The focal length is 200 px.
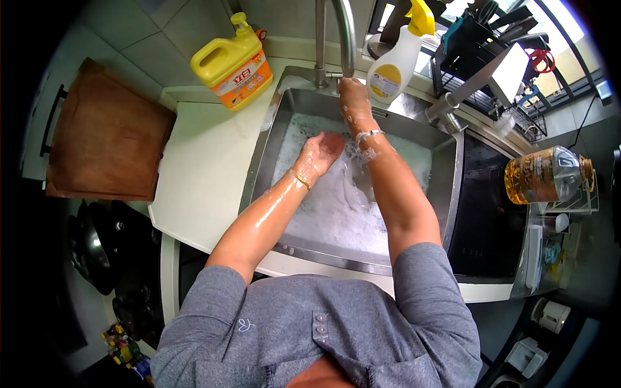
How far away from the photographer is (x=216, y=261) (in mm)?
263

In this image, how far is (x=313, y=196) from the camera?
0.613 metres

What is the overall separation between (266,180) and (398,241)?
1.453 feet

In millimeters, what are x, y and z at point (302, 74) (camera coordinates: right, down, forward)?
(-56, -337, 474)

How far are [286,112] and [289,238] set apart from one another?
1.295 feet

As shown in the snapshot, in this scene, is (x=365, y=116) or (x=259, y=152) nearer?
(x=365, y=116)

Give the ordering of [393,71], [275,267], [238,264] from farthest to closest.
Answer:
[275,267] > [393,71] > [238,264]

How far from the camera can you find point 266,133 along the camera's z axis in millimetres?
465

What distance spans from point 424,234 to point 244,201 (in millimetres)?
392

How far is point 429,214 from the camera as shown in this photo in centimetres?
27.0

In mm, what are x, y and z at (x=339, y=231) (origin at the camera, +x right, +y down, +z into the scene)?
(50, 107, 601)

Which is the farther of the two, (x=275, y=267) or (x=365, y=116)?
(x=275, y=267)

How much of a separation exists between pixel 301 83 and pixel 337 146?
20.6cm

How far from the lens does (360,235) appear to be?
1.964 ft

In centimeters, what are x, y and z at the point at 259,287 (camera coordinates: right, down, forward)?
(-8.8, 12.7, 24.9)

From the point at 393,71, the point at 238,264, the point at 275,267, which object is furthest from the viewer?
the point at 275,267

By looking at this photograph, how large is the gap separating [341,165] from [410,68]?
363mm

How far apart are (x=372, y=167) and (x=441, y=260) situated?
0.190 m

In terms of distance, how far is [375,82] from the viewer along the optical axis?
1.312 ft

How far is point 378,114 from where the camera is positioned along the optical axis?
507 mm

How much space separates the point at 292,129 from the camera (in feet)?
2.044

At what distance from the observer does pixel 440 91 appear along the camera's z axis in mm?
386
